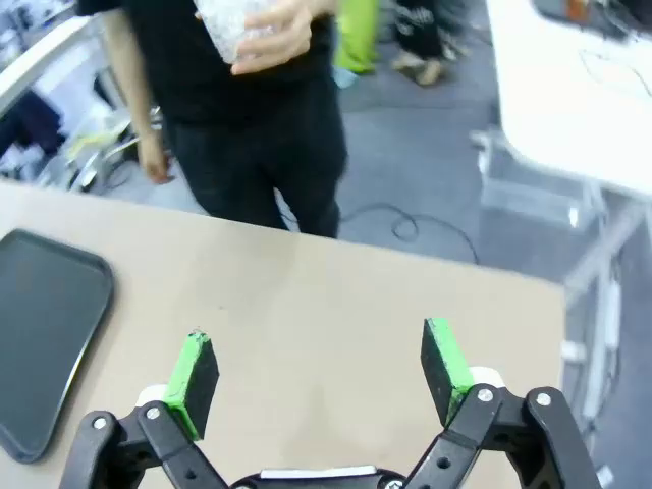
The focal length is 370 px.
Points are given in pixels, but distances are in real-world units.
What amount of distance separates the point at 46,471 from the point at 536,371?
478 mm

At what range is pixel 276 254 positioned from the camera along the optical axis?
14.85 inches

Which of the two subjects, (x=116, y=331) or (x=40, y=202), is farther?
(x=40, y=202)

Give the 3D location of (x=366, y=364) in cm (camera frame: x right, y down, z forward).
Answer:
(2.9, 9.2, 29.1)

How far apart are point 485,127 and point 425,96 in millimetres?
420

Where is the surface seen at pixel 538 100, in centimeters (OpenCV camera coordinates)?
(32.7, -23.8, 48.5)

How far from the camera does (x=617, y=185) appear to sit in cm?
35.7

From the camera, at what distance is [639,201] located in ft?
1.488

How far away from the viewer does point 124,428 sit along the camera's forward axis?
83mm

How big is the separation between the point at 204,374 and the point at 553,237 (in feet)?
4.716

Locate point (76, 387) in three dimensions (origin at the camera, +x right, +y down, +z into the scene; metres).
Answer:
(-0.267, 0.143, 0.305)

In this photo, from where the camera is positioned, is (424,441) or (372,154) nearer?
(424,441)

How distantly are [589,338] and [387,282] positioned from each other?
1149 mm

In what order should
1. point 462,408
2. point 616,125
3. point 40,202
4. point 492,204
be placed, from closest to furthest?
point 462,408 → point 616,125 → point 40,202 → point 492,204

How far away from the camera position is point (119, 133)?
2052 millimetres

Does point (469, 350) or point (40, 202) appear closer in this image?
point (469, 350)

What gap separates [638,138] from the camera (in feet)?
1.327

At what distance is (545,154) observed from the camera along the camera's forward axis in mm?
405

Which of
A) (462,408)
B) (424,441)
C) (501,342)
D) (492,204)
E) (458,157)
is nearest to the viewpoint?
(462,408)

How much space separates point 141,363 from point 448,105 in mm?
1929

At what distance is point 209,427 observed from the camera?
0.272 m

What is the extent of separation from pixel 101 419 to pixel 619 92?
0.804 meters

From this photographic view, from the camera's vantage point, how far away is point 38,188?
0.537 metres
